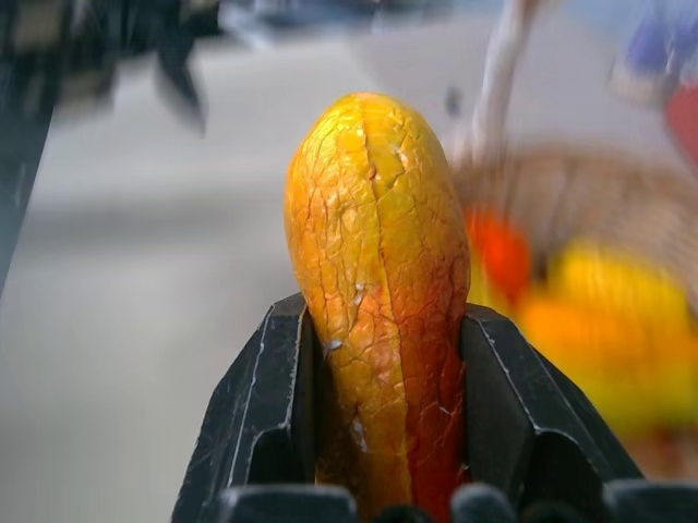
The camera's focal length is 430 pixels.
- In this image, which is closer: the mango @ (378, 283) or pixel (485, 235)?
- Of the mango @ (378, 283) and pixel (485, 235), the one in front from the camera's view is the mango @ (378, 283).
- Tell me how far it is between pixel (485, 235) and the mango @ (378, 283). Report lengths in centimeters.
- From pixel (485, 235) to the mango @ (378, 283) it is 19.8 centimeters.
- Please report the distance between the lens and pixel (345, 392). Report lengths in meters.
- Measured from the camera, pixel (345, 392) is 0.074 meters away.
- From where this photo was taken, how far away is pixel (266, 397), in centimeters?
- In camera coordinates, pixel (266, 397) has a depth of 6.0 centimeters.
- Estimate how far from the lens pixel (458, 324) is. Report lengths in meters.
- The depth of pixel (458, 324) is 0.080 meters.
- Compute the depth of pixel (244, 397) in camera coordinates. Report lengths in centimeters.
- Pixel (244, 397) lies at roughly 6.1 centimeters from the camera.
